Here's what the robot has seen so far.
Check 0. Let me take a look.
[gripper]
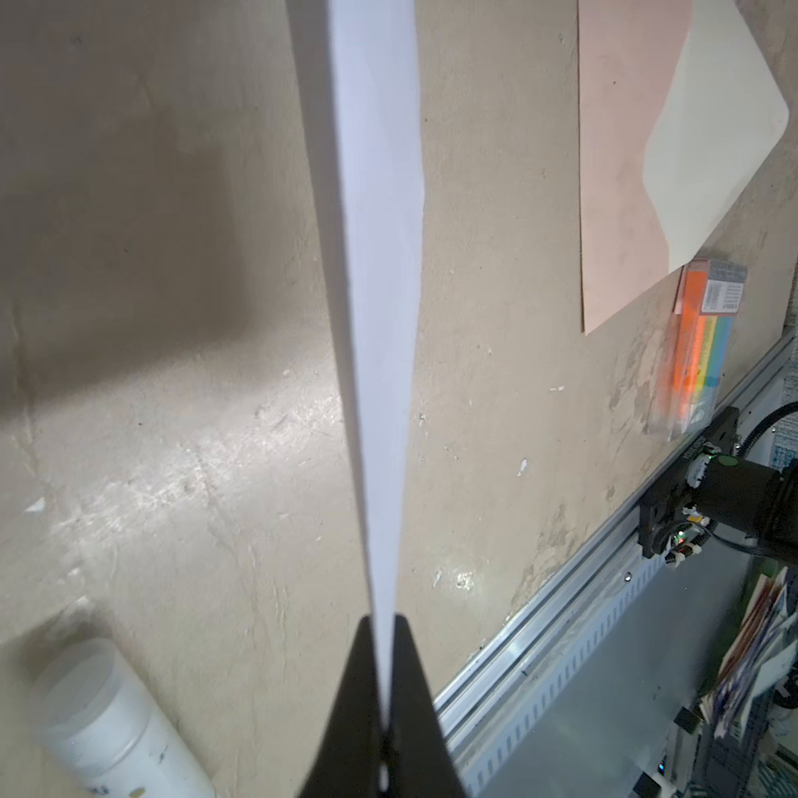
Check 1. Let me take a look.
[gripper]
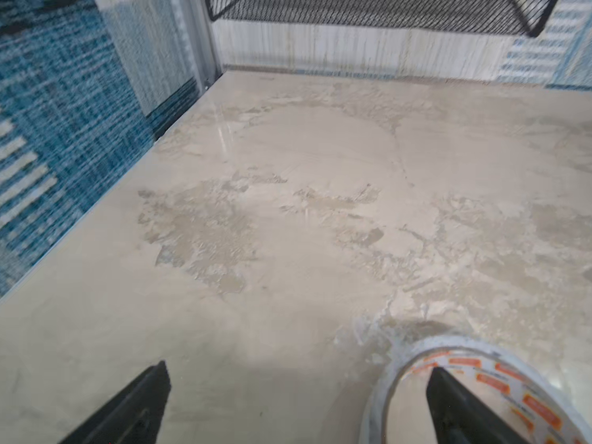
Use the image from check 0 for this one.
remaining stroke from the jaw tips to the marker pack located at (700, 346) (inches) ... 11
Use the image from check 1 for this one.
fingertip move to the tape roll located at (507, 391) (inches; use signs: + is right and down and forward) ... (4, 1, 1)
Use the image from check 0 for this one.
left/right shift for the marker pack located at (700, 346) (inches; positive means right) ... 10
